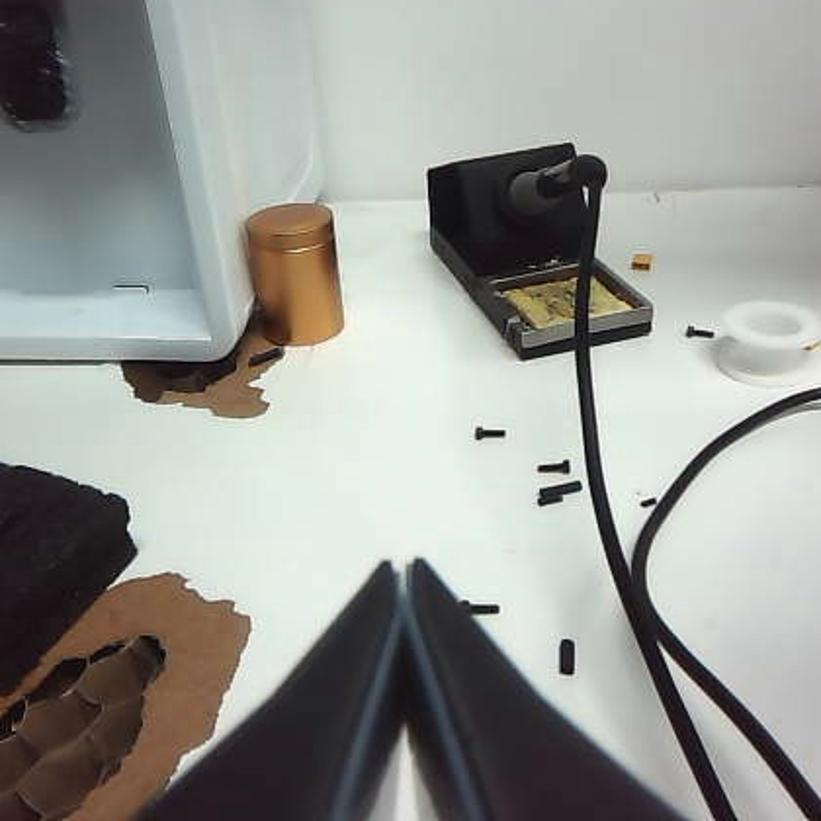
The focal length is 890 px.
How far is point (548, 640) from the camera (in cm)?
29.5
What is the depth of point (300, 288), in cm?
46.1
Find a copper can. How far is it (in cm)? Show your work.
Pixel: (294, 268)
Opposite edges: (287, 206), (302, 344)
Span in the image = √((302 - 287)² + (344 - 206)²) = 139 px
Actual span ≈ 7.3 cm
Distance from the camera = focal length × actual span / span in the image = 890 × 7.3 / 139 = 46.7 cm
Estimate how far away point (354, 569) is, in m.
0.328
